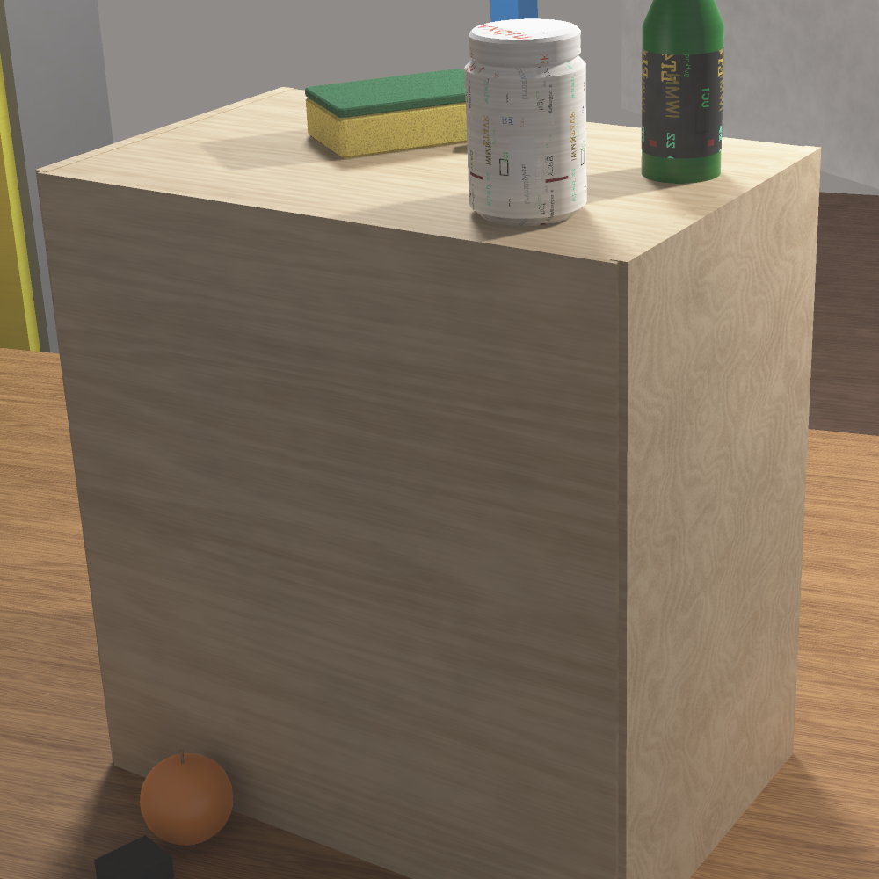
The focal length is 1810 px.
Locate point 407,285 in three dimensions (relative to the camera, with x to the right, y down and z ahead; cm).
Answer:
(-1.8, -8.7, 101.8)

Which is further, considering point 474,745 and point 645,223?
point 474,745

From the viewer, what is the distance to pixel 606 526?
1001mm

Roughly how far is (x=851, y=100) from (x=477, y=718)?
483.4cm

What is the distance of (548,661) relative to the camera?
1059mm

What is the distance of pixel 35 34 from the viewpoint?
2.256 meters

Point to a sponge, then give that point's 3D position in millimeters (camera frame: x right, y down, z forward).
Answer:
[388, 113], at (-32, -207, 1151)

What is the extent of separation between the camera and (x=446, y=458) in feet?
3.436

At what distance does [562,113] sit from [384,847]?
0.506 meters

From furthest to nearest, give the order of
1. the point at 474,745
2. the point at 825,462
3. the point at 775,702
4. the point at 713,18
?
1. the point at 825,462
2. the point at 775,702
3. the point at 474,745
4. the point at 713,18

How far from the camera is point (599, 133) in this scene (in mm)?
1188

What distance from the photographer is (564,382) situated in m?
0.982

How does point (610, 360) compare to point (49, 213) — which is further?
point (49, 213)

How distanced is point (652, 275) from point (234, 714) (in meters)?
0.459

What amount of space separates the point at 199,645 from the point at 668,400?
39.6cm

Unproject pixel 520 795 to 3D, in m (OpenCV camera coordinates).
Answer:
(0.050, 0.218, 1.110)

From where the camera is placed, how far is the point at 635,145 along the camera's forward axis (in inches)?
45.48

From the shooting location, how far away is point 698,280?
3.329ft
